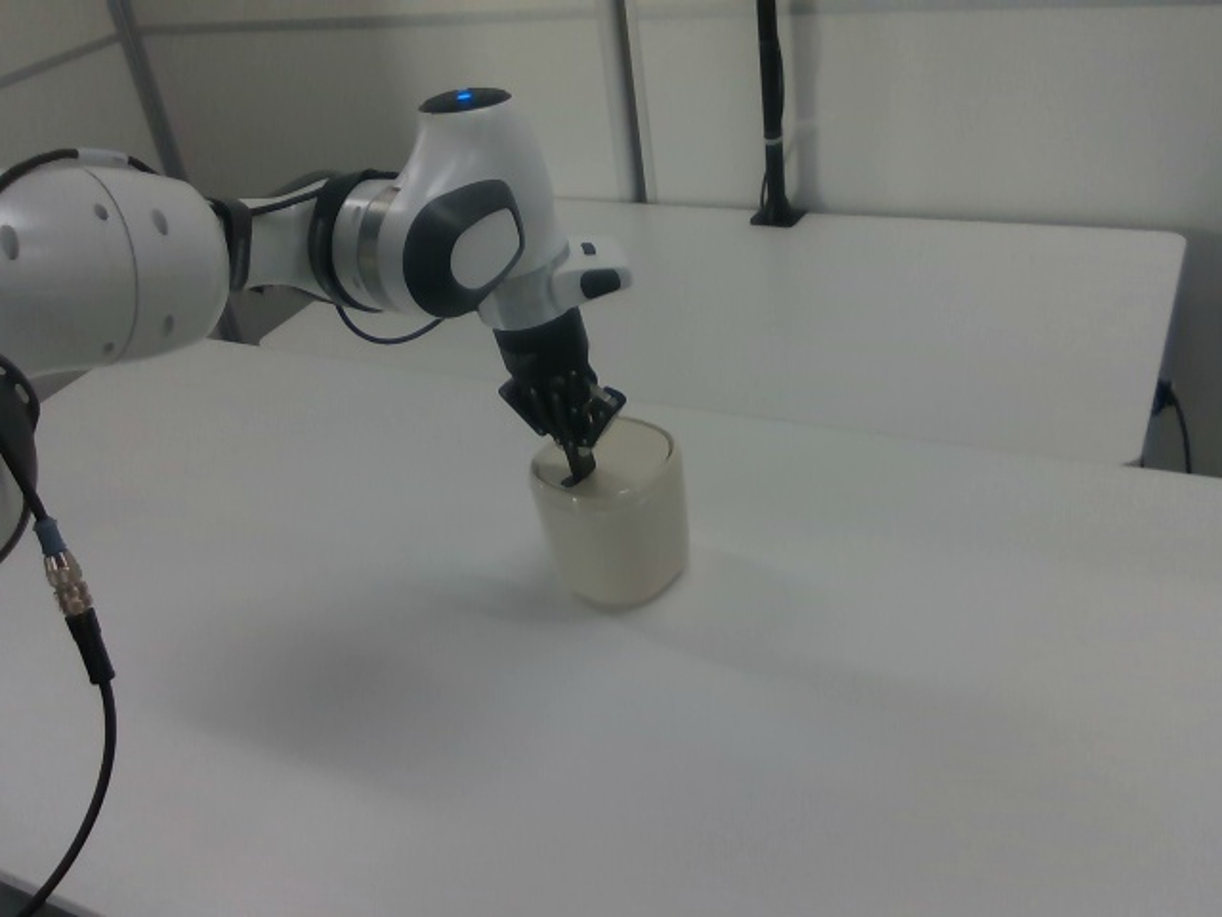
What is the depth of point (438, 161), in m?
0.818
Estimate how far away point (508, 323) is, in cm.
92.2
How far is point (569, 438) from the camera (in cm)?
102.5
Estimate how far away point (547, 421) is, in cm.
102.0
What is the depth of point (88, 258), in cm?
59.2
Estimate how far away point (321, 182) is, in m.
0.869
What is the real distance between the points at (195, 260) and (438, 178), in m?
0.222
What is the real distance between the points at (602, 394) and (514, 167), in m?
0.215
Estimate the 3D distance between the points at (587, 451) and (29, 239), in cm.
55.0
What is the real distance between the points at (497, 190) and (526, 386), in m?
0.224
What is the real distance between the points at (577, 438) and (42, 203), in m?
0.520
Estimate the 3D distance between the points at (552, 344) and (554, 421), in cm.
9.9
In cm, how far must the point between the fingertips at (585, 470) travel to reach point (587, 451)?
2.9
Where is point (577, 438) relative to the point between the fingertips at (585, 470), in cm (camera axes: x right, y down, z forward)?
-0.6, -2.9, -4.3
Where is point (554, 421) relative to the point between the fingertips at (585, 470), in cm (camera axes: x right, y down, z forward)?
-2.6, -4.4, -4.4
